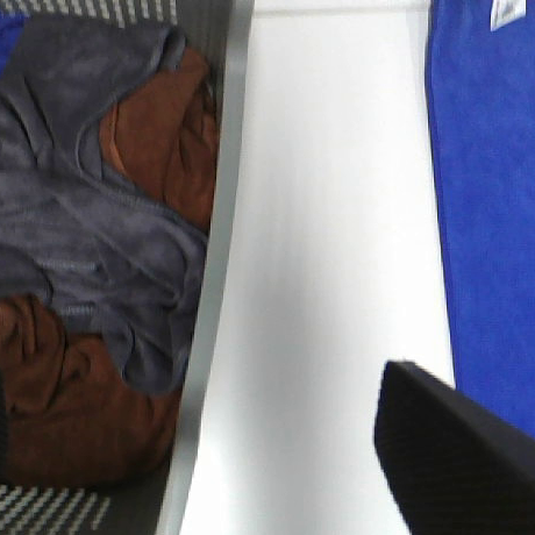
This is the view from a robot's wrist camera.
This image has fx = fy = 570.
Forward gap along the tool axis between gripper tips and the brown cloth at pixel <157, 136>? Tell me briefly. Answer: 29.3 centimeters along the approach axis.
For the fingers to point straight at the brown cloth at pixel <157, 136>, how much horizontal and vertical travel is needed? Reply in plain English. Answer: 1.8 centimeters to the left and 0.8 centimeters up to line up with the brown cloth at pixel <157, 136>.
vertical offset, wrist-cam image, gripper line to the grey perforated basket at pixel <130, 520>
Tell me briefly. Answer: Around 17.6 centimeters down, I think.
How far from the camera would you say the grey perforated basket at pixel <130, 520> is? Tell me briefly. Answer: Roughly 31.7 centimeters from the viewpoint.
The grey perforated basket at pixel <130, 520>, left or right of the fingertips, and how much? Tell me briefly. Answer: Probably 3.0 centimeters to the left.
